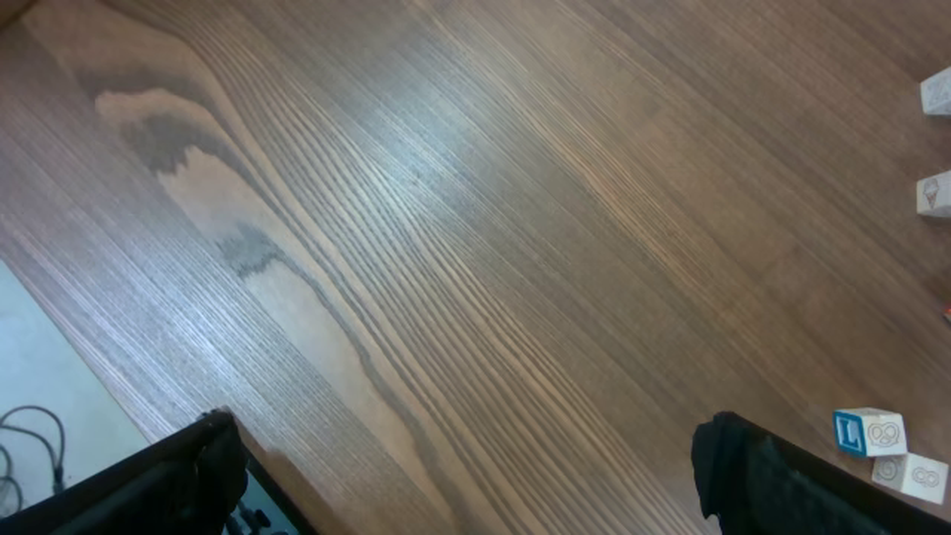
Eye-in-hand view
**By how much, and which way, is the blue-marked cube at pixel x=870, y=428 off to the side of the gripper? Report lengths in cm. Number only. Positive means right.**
29.5

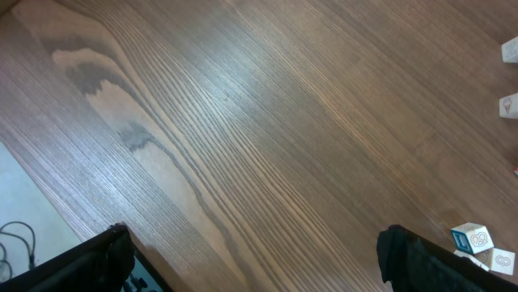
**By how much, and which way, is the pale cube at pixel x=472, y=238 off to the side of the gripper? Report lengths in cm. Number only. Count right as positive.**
29.2

